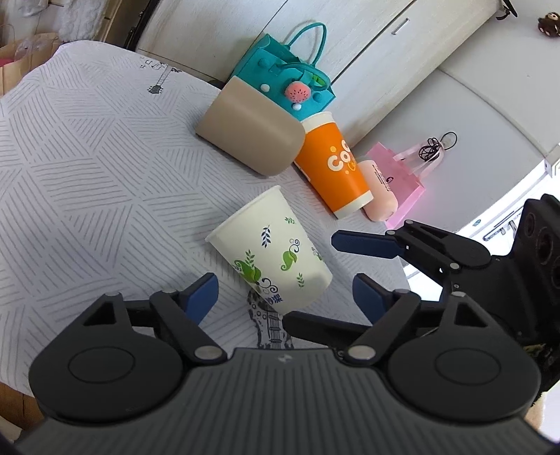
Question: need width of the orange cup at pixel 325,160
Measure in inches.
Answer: About 2.7 inches.

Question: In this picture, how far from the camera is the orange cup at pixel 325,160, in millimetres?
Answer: The camera is 327 millimetres from the orange cup at pixel 325,160.

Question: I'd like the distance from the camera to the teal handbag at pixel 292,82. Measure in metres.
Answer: Roughly 0.676 metres from the viewpoint.

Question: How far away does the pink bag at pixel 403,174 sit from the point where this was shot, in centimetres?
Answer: About 90.2 centimetres.

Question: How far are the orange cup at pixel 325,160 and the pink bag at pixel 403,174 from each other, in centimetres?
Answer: Best guess: 70.4 centimetres.

